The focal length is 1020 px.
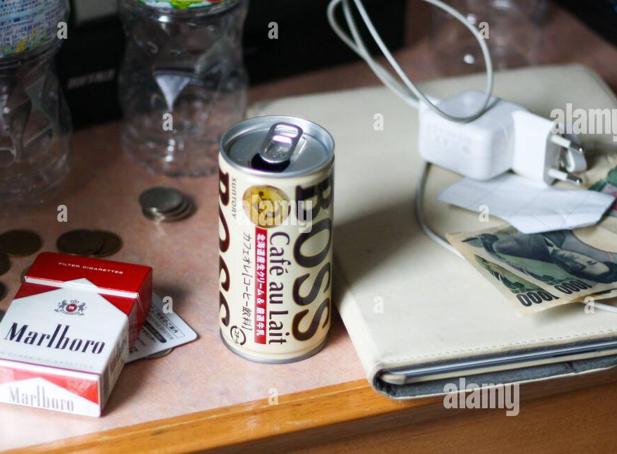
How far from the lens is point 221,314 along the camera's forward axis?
0.72 meters

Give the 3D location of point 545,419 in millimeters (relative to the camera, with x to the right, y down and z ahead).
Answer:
(181, 147, 780)

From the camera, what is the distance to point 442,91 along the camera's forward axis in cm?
97

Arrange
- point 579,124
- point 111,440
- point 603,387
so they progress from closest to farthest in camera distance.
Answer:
point 111,440
point 603,387
point 579,124

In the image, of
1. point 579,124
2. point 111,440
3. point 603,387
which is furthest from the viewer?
point 579,124

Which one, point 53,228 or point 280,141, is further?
point 53,228

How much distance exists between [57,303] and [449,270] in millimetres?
287

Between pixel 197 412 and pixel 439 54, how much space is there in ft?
1.90

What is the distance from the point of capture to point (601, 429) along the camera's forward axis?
811 millimetres

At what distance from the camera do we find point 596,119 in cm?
94

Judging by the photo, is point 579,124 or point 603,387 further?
point 579,124

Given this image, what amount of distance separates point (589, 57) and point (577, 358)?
49 centimetres

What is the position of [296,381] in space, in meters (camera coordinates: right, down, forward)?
(-0.01, 0.11, 0.70)

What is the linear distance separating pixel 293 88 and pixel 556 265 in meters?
0.38

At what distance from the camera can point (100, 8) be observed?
967 millimetres

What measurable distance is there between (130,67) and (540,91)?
0.39 m

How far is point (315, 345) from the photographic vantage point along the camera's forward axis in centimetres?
72

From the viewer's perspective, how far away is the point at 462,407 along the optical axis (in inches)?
28.4

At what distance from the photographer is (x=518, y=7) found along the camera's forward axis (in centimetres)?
122

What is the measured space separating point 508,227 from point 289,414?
9.6 inches

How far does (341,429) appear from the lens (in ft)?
2.27

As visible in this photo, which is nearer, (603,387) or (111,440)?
(111,440)

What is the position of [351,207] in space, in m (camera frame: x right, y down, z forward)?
(0.03, -0.02, 0.82)
